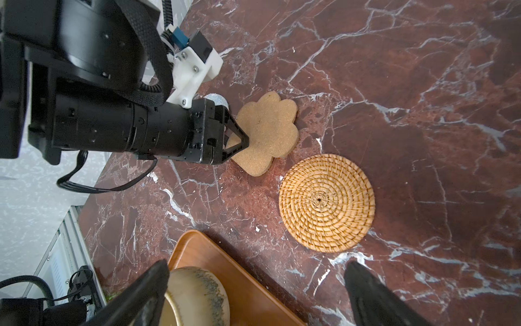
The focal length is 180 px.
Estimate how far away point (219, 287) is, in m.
0.218
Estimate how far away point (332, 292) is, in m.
0.194
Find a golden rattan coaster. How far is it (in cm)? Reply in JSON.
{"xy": [326, 195], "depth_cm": 21.6}
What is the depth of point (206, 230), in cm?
29.1
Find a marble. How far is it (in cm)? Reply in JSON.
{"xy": [399, 75], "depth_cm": 21.7}
